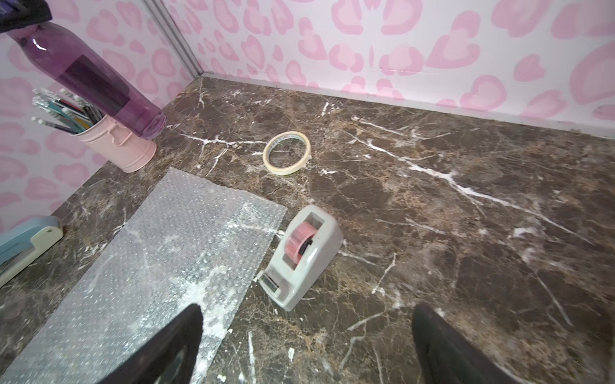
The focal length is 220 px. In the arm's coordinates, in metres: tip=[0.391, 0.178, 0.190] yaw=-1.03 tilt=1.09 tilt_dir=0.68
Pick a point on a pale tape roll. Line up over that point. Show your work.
Pale tape roll: pixel (289, 135)
Going straight down, the gripper lands at: (347, 337)
Offset right in the picture ~ -0.080 m
Offset up in the picture ~ 0.314 m
Picture right, in the arm's axes = (cos(yaw), sin(yaw)) = (cos(-1.03), sin(-1.03)) = (0.515, -0.857)
Picture up, in the arm's axes = (-sin(yaw), cos(yaw)) = (0.857, 0.515)
Move = offset right * picture right + offset up * picture up = -0.080 * (0.515, -0.857) + 0.314 * (0.857, 0.515) = (0.228, 0.230) m
New position = tip + move = (0.391, 0.178) + (0.228, 0.230) = (0.619, 0.408) m
Length of the move = sqrt(0.228**2 + 0.230**2) = 0.324 m
Lined up before the move (within 0.02 m)? 0.324 >= 0.02, so no
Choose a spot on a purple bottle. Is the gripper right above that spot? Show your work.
Purple bottle: pixel (56, 51)
Going straight down, the gripper lands at: (347, 337)
Offset right in the picture ~ -0.256 m
Offset up in the picture ~ 0.228 m
Picture right, in the arm's axes = (cos(yaw), sin(yaw)) = (cos(-1.03), sin(-1.03)) = (0.515, -0.857)
Picture up, in the arm's axes = (-sin(yaw), cos(yaw)) = (0.857, 0.515)
Move = offset right * picture right + offset up * picture up = -0.256 * (0.515, -0.857) + 0.228 * (0.857, 0.515) = (0.064, 0.337) m
New position = tip + move = (0.391, 0.178) + (0.064, 0.337) = (0.455, 0.515) m
Length of the move = sqrt(0.064**2 + 0.337**2) = 0.343 m
Lined up (within 0.02 m)? 0.343 >= 0.02, so no
